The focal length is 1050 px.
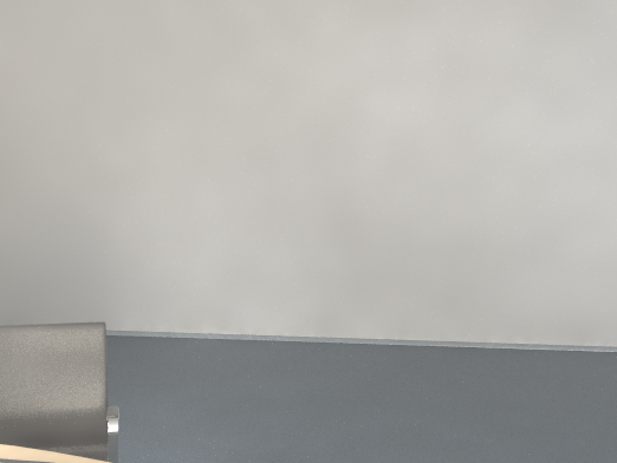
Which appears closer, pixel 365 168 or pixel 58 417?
pixel 58 417

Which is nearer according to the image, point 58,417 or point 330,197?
point 58,417

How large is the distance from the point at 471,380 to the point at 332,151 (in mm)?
1866

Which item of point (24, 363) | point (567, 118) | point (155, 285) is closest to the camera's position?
point (24, 363)

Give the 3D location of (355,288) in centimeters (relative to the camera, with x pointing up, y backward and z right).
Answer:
(-42, -759, 34)

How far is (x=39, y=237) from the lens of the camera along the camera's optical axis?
7687 mm

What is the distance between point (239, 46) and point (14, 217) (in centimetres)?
206

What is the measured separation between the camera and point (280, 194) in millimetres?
7485

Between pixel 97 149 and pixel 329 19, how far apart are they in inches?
73.9

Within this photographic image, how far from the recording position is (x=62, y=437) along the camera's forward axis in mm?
4483

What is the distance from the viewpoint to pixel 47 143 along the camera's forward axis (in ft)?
24.7

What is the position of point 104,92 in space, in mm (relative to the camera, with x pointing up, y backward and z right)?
(967, -7433, -1422)

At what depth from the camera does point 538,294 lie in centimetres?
749

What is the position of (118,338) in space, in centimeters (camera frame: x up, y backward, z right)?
(-78, -770, -139)

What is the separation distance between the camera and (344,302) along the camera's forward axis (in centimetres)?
761

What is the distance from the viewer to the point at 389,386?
22.2ft

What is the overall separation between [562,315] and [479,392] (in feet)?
3.93

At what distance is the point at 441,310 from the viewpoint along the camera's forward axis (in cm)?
757

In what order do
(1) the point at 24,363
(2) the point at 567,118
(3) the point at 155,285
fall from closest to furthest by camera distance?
(1) the point at 24,363, (2) the point at 567,118, (3) the point at 155,285

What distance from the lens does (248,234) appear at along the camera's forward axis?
7562mm

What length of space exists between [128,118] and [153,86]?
11.4 inches

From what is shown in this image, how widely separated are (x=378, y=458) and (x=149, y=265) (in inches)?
107

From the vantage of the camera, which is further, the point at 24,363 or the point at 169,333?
the point at 169,333
